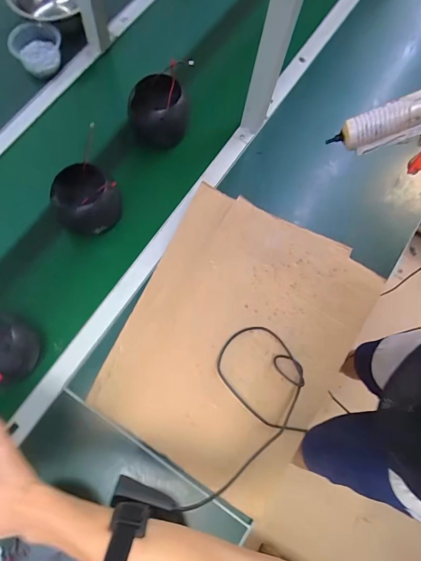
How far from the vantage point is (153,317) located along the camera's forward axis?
0.55m

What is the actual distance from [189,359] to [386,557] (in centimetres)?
117.0

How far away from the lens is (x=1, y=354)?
0.44 m

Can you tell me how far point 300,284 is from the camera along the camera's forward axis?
624 millimetres

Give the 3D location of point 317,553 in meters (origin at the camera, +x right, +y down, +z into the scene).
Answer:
(0.386, 0.993, 1.011)

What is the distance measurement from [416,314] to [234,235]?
1.26 m

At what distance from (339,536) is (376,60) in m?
1.67

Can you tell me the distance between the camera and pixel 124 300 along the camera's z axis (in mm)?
590

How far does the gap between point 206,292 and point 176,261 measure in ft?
0.28

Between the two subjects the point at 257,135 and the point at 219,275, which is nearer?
the point at 219,275

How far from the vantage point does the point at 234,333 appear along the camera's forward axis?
1.858 feet

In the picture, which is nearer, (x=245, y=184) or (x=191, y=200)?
(x=191, y=200)

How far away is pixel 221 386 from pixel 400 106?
0.46 metres

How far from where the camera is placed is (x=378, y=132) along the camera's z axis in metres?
0.45

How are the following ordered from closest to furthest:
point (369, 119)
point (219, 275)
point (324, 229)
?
point (369, 119), point (219, 275), point (324, 229)

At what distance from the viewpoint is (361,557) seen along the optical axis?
1.01 metres

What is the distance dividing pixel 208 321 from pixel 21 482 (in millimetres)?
380

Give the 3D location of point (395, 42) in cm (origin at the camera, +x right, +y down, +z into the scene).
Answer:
(60.7, -77.7, 124.4)

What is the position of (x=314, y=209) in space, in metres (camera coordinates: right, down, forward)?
(0.278, -0.182, 0.924)

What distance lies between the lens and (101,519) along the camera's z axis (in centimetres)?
25.1

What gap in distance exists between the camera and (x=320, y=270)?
639mm

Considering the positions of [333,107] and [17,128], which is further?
[333,107]

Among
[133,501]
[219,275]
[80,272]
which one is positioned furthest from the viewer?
[80,272]
